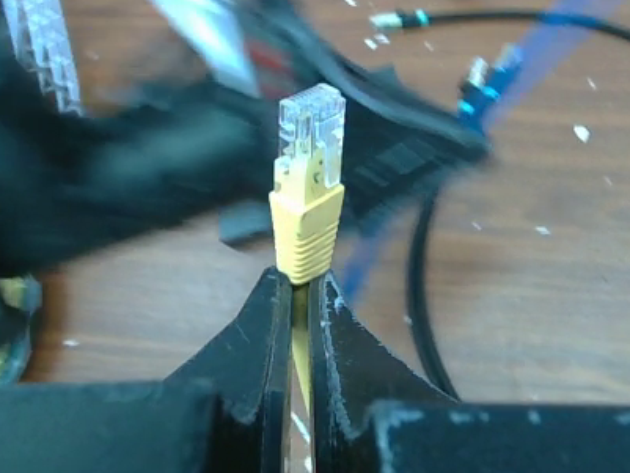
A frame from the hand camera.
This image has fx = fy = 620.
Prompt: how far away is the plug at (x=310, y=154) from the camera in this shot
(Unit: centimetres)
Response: 11.3 cm

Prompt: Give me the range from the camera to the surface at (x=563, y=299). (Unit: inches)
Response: 16.1 in

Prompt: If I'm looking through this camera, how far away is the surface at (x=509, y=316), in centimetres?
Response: 41.6 cm

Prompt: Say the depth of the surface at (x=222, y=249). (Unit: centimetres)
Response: 48.9 cm

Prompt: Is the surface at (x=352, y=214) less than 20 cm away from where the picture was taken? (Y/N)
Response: N

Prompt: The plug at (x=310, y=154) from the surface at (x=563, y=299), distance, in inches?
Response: 13.5 in

